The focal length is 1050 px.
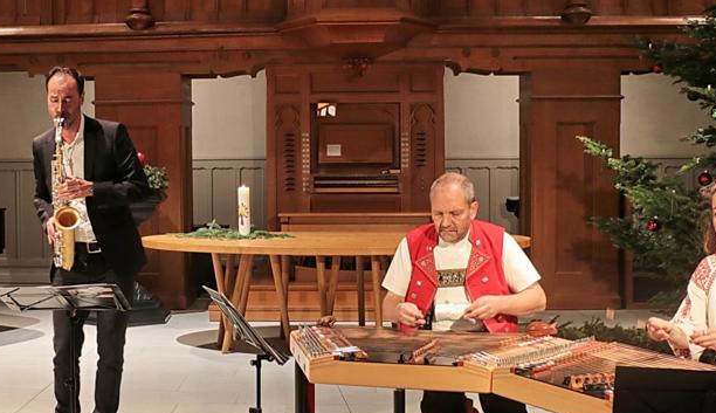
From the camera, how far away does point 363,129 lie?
34.1 ft

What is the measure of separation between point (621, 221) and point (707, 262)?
11.1ft

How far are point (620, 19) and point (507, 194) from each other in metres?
4.26

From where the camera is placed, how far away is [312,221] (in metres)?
9.86

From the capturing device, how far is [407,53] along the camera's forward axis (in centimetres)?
1011

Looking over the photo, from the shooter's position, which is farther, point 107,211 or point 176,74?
point 176,74

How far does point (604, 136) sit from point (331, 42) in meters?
2.81

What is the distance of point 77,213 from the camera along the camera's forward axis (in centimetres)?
463

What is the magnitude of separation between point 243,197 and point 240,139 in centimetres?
612

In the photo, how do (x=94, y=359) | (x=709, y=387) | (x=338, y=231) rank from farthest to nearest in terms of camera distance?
(x=338, y=231), (x=94, y=359), (x=709, y=387)

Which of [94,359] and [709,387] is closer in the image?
[709,387]

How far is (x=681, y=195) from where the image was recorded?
5.96 metres

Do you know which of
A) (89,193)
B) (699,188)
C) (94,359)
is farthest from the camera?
(94,359)

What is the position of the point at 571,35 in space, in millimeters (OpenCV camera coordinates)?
(1991, -1597, 10077)

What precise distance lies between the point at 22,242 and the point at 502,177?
6288mm

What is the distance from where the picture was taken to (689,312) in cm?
359

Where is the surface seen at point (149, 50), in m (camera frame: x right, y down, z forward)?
(-2.03, -1.51, 10.11)

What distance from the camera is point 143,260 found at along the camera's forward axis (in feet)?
16.2

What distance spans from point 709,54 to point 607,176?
164 inches

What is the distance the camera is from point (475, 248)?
4050 millimetres

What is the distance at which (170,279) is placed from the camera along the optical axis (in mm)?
10300

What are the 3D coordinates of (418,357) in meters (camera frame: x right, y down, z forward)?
(0.19, 0.48, 3.31)

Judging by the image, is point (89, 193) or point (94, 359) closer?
point (89, 193)
